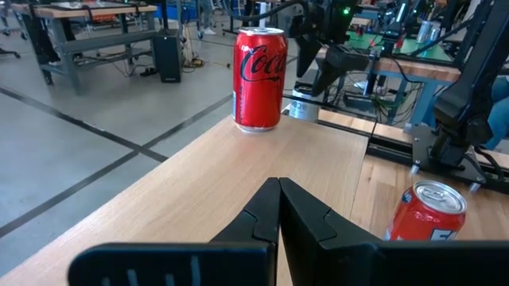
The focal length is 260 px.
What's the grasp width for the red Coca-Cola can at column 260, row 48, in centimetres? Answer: 5.5 centimetres
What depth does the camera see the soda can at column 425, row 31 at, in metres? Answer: 1.809 metres
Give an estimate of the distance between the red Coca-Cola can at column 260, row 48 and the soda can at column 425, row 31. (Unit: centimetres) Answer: 208.6 centimetres
